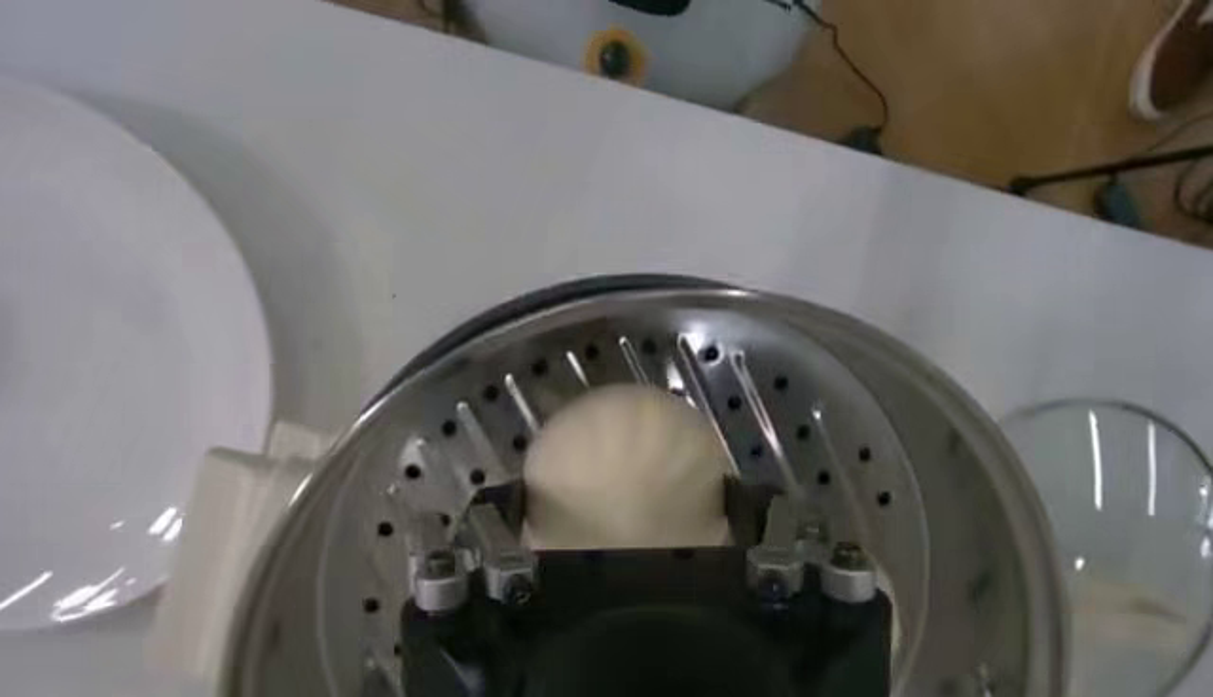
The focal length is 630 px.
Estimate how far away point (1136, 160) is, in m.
1.252
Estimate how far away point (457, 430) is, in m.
0.263
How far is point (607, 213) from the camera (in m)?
0.405
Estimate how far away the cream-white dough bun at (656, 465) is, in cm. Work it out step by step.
Physical span ≈ 7.4 cm
Opposite edges: (524, 465), (728, 465)
Span in the image = 728 − 524 = 204 px
Depth = focal length × physical span ÷ span in the image = 630 × 7.4 ÷ 204 = 22.9 cm
